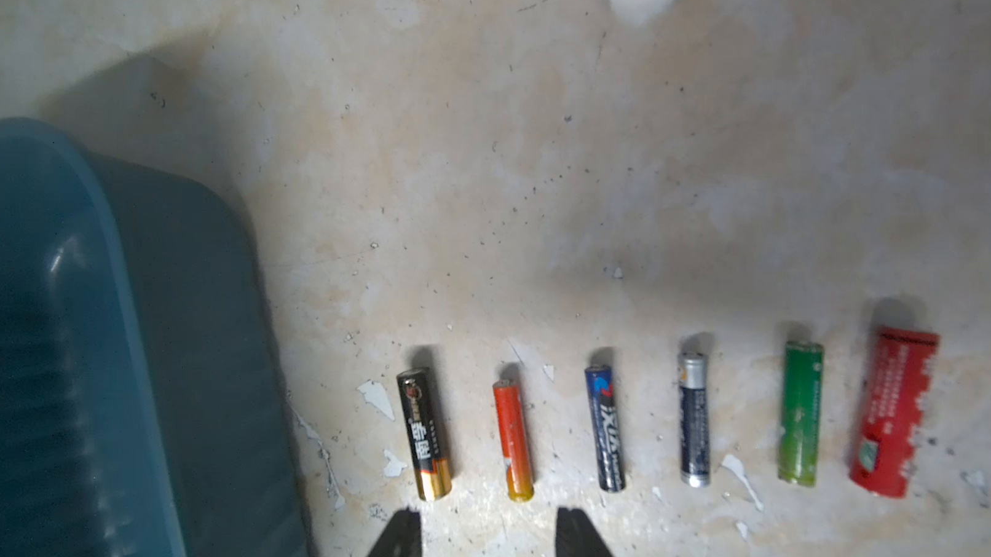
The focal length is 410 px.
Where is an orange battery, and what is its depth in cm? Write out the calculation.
Location: (513, 438)
Edge pixels: (505, 379), (523, 501)
Size in pixels = sqrt((523 - 505)**2 + (501 - 379)**2) = 123 px
Actual size ~ 4.5 cm
Depth = focal length * actual size / size in pixels = 410 * 4.5 / 123 = 15.0 cm
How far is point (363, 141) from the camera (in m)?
0.176
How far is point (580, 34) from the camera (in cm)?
14.9
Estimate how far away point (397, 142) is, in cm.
17.2
